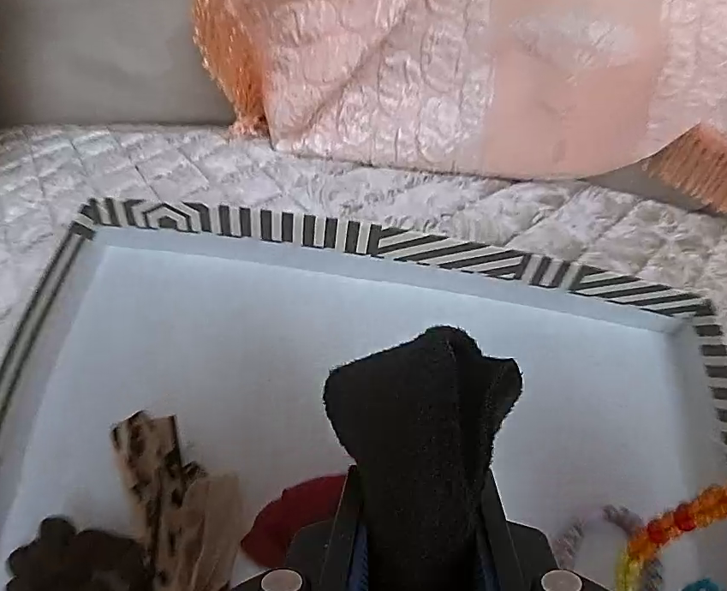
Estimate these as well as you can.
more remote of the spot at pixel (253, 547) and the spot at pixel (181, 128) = spot at pixel (181, 128)
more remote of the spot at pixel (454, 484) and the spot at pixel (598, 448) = spot at pixel (598, 448)
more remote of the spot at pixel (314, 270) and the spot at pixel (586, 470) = spot at pixel (314, 270)
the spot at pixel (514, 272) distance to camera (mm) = 249
